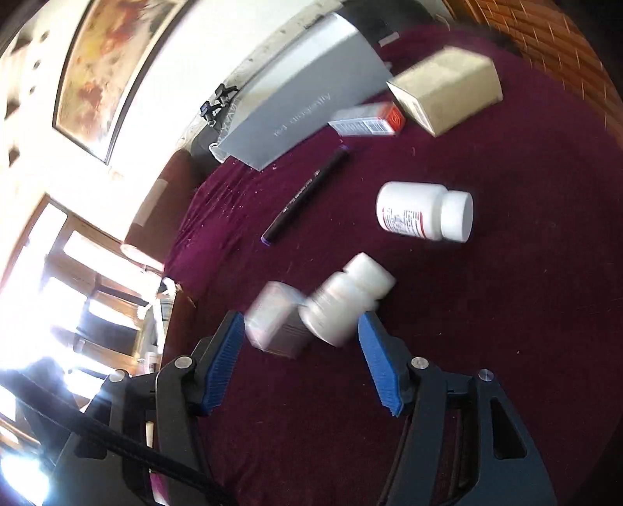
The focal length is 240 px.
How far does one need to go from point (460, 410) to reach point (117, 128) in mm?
2475

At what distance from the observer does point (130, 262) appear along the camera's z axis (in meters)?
2.81

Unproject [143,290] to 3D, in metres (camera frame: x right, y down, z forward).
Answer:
(-2.199, 0.488, 2.862)

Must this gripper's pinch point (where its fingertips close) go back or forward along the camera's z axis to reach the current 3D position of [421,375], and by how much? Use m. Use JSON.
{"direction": "back", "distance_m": 0.063}

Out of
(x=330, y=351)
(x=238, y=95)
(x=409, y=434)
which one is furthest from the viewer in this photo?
(x=238, y=95)

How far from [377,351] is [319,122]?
329 millimetres

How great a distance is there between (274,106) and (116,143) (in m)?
2.29

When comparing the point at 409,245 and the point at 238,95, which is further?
the point at 238,95

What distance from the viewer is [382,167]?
0.681 ft

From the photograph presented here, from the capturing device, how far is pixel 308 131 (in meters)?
0.33

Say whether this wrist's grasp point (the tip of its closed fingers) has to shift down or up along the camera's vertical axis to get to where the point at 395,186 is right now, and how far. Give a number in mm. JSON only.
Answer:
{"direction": "up", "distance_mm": 82}

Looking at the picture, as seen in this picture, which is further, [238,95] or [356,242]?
[238,95]

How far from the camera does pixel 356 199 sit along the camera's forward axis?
21.5cm

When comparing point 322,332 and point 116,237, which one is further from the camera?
point 116,237

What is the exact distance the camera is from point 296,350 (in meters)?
0.18

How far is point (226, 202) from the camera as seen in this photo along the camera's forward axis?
1.555ft

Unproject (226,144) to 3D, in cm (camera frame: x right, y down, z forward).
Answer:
(-11.8, -18.2, 34.7)

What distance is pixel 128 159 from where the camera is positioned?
174.8 cm

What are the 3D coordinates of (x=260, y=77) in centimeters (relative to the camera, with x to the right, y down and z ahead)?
(-7.8, -36.5, 38.6)

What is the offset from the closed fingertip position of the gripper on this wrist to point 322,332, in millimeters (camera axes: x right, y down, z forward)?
(13, 10, 14)

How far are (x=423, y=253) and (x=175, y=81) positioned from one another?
6.267 ft

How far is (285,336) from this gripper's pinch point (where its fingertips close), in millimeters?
45

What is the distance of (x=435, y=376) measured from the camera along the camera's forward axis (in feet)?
0.21

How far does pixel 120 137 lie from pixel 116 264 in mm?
1899

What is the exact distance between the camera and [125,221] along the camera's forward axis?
2.53m

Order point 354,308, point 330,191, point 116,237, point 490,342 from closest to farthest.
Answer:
point 490,342
point 354,308
point 330,191
point 116,237

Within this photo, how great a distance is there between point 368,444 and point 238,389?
0.15 meters
